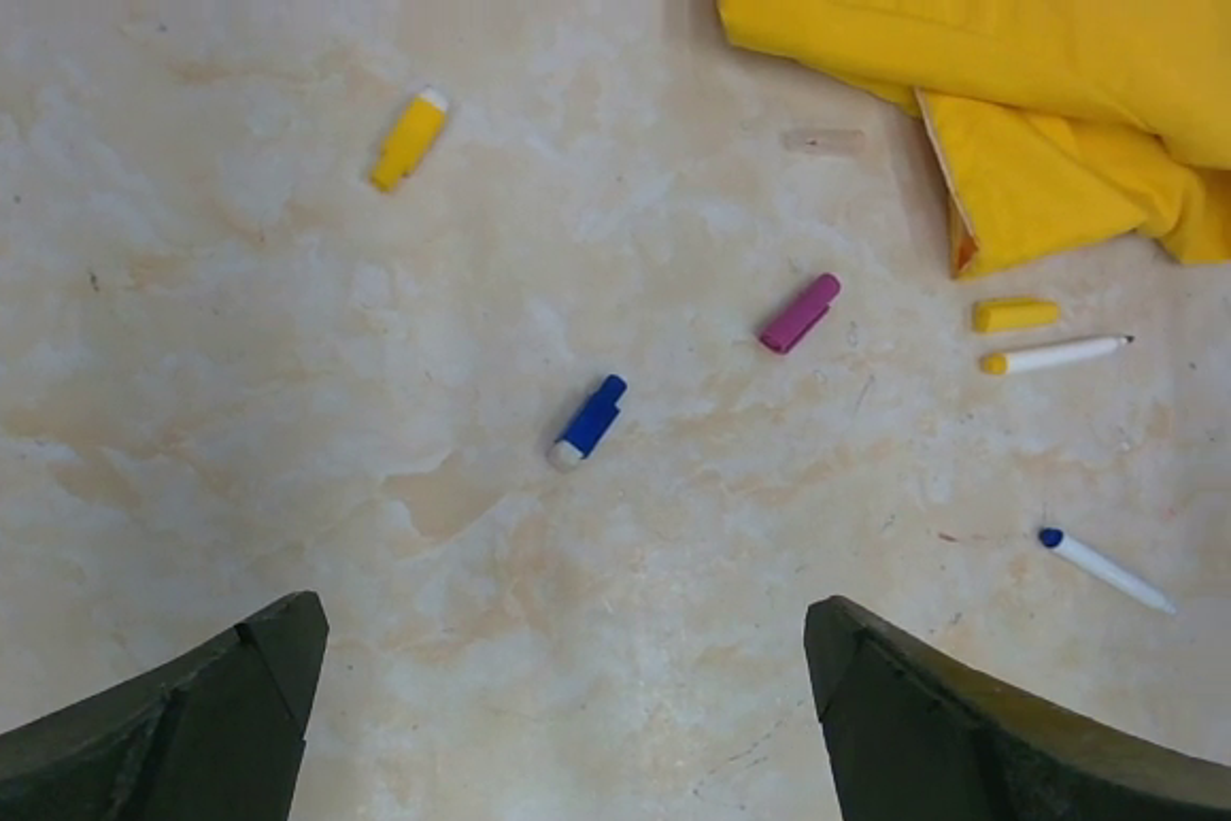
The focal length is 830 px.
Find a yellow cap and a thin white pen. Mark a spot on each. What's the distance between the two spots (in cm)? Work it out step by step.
Yellow cap: at (409, 139), depth ≈ 29.3 cm
Thin white pen: at (1055, 354), depth ≈ 37.5 cm
Difference in the image plane ≈ 28.5 cm
Depth difference = 37.5 - 29.3 = 8.2 cm
Total distance = sqrt(difference in the image plane^2 + depth difference^2) = sqrt(28.5^2 + 8.2^2) = 29.7 cm
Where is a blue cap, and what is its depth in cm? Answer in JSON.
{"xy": [589, 420], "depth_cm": 30.5}
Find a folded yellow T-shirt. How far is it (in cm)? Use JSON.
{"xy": [1061, 86], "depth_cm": 33.4}
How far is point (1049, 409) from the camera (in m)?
0.381
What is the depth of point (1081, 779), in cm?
7.2
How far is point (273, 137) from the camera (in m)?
0.290
